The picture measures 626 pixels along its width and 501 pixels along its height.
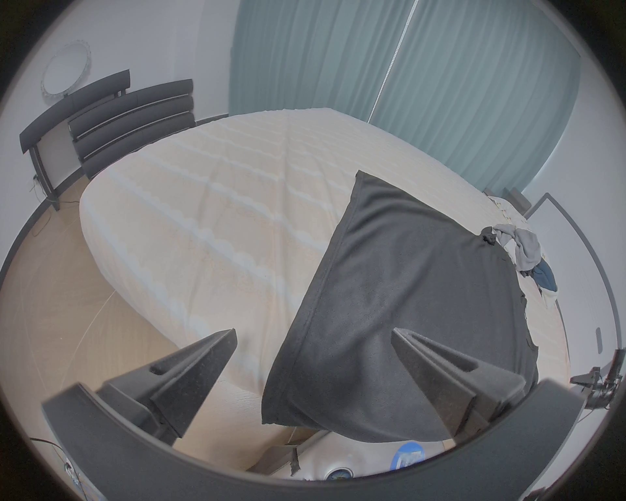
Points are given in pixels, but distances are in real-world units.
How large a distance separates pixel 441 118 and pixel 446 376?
1755 millimetres

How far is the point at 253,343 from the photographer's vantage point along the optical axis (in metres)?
0.125

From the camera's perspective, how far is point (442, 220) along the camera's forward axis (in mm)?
325

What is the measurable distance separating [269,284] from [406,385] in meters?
0.167

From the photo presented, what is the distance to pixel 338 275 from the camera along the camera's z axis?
0.179 metres

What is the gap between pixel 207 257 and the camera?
0.510 ft

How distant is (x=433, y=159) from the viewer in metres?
0.909

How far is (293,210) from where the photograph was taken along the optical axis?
0.743ft

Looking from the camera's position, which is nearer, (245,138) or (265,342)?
(265,342)

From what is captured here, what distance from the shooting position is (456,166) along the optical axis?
113.1 cm

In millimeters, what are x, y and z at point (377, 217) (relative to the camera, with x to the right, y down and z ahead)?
(105, -52, 259)

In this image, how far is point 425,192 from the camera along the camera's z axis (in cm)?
41.7

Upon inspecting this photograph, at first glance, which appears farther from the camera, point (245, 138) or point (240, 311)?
point (245, 138)

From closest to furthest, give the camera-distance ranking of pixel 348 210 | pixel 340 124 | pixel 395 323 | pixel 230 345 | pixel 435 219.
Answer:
pixel 230 345 → pixel 395 323 → pixel 348 210 → pixel 435 219 → pixel 340 124

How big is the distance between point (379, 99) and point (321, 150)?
131.1cm

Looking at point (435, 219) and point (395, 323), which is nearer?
point (395, 323)

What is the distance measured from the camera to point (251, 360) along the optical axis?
0.119 meters

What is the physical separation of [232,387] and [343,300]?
126mm

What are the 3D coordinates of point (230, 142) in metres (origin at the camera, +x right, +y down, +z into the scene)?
(-0.183, -0.240, 0.316)

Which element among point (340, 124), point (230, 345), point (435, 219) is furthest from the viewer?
point (340, 124)

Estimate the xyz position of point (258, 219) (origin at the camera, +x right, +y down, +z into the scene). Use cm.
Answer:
(-6.6, -3.8, 20.1)

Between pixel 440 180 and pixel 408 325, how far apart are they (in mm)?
727

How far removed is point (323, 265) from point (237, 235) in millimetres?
101
